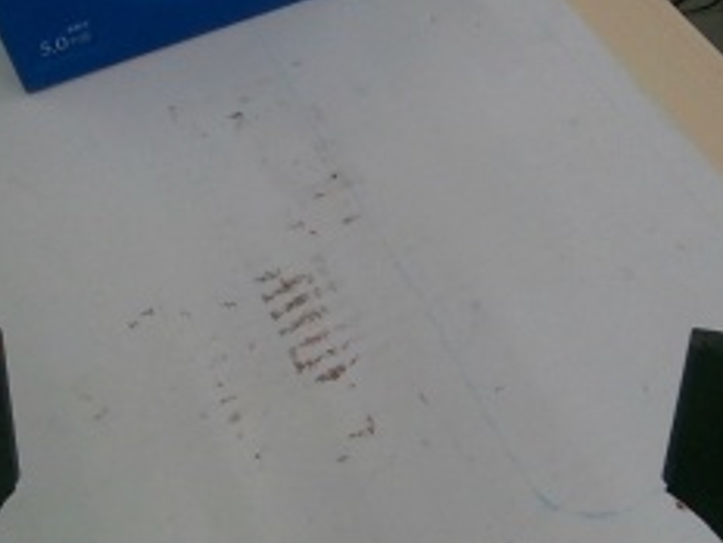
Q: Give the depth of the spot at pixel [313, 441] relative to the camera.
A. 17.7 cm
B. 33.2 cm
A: B.
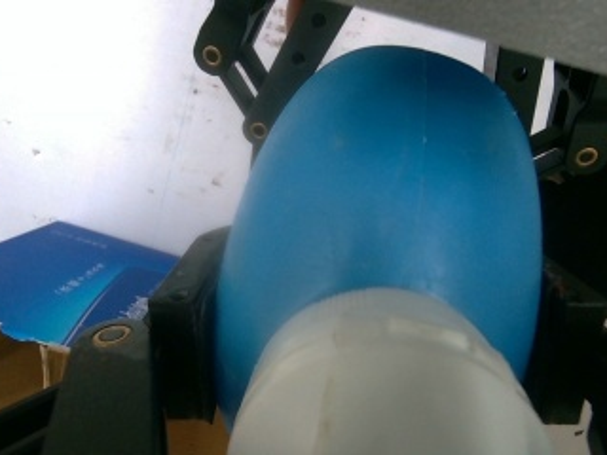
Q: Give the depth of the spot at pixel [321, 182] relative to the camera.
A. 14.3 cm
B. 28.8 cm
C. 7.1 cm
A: C.
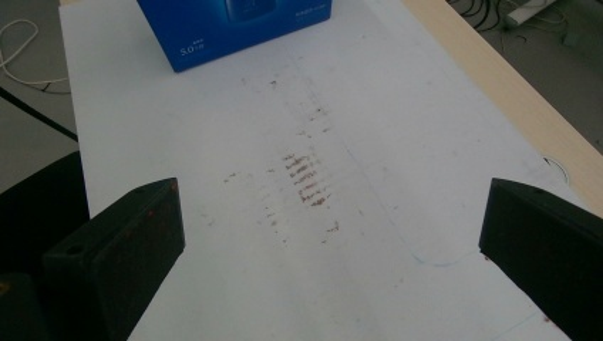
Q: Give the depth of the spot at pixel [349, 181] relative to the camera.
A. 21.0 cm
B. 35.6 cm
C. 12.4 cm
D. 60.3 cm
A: B.
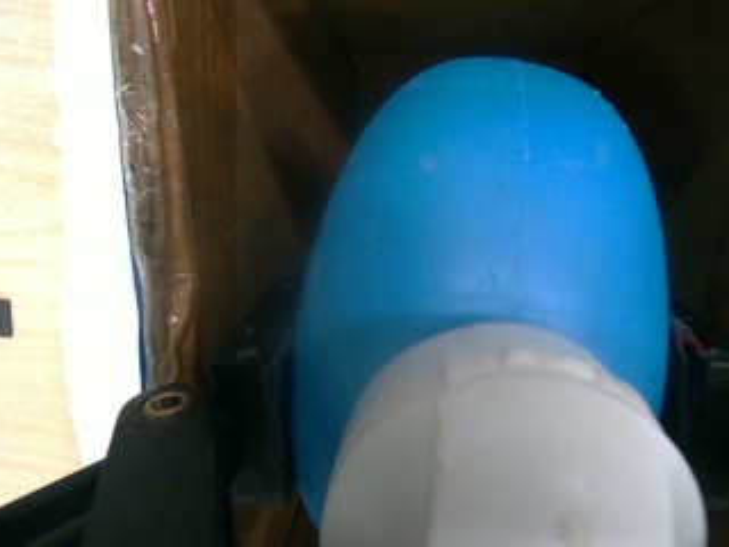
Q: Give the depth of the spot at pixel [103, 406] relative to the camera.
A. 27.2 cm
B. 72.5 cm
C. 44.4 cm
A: A.
